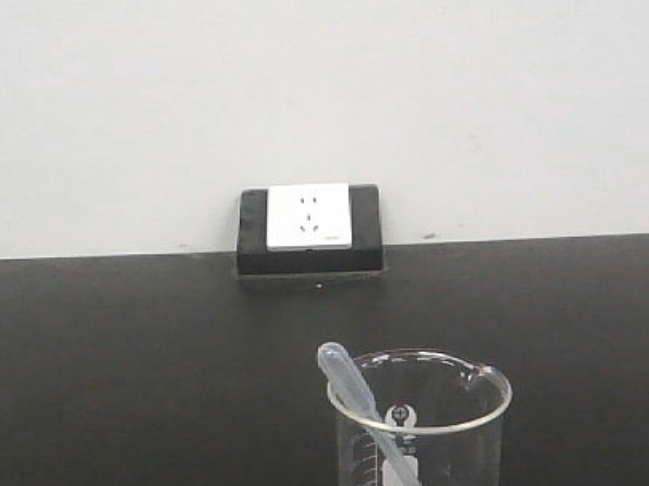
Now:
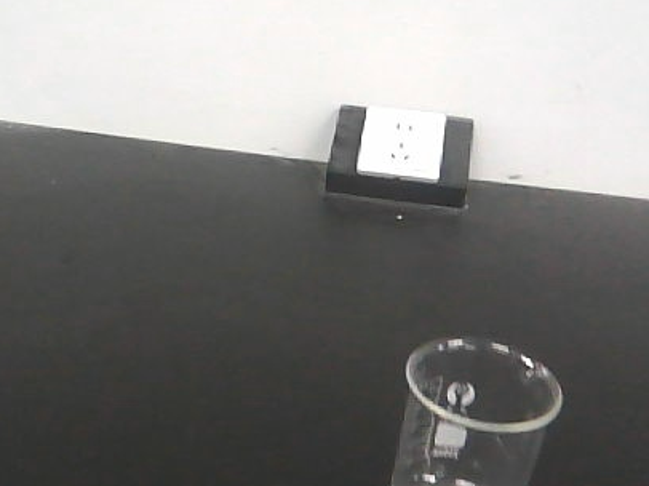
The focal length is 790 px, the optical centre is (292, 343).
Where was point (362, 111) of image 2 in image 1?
[263, 192]
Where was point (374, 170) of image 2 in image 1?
[285, 244]
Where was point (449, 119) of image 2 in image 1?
[352, 187]
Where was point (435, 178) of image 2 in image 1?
[348, 243]
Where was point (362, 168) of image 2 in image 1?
[271, 245]
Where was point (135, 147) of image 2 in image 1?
[35, 266]
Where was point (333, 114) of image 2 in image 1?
[235, 202]
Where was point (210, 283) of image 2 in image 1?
[119, 375]
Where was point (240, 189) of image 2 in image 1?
[149, 286]
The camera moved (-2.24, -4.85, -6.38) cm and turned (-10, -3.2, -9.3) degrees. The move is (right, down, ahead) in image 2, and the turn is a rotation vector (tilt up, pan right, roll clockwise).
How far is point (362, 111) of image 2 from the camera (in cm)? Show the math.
Same point in image 1: (263, 192)
Lens distortion: small
Without the rotation = (263, 192) rotated by (10, 3.2, 9.3) degrees = (344, 44)
Shift in y = 44 - 111 = -67 px
Pixels from centre = 44 - 343 = -299 px
Depth = (focal length * move down - pixels from centre * move ahead) / shift = (790 * (-4.85) - (-299) * (-6.38)) / (-67) = (-3831.5 - 1907.62) / (-67) = -5739.12 / (-67) = 85.7 cm
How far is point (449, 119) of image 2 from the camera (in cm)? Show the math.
Same point in image 1: (352, 187)
Lens distortion: small
Without the rotation = (352, 187) rotated by (10, 3.2, 9.3) degrees = (438, 52)
Shift in y = 52 - 119 = -67 px
Pixels from centre = 52 - 343 = -291 px
Depth = (focal length * move down - pixels from centre * move ahead) / shift = (790 * (-4.85) - (-291) * (-6.38)) / (-67) = (-3831.5 - 1856.58) / (-67) = -5688.08 / (-67) = 84.9 cm
